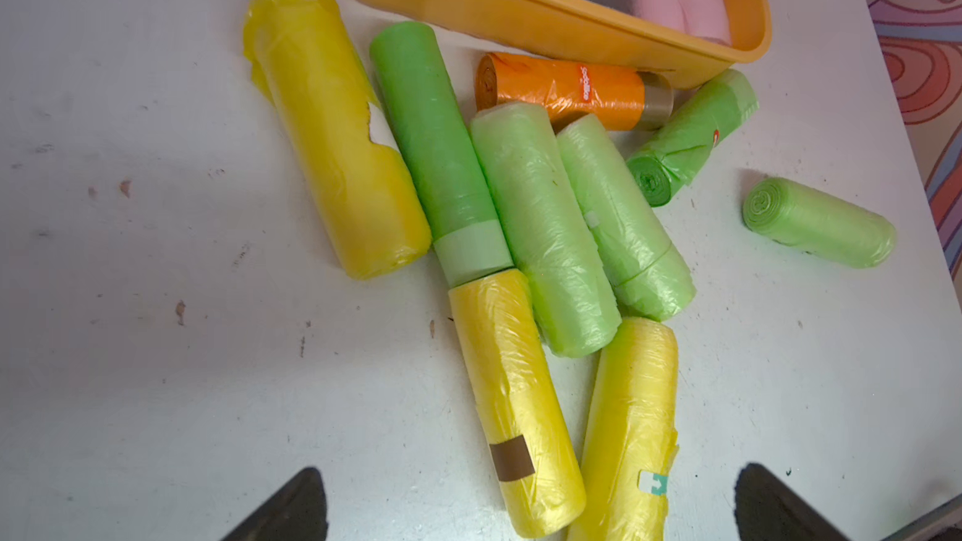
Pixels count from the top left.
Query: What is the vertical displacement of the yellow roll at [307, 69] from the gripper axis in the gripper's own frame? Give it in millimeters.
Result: up 73
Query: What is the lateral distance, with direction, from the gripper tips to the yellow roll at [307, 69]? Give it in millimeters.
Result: left 109
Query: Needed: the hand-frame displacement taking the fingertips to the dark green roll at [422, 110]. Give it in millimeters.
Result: left 59, up 51, forward 184
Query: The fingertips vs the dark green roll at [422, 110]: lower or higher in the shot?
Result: lower
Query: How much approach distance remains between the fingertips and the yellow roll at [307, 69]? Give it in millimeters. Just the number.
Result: 162
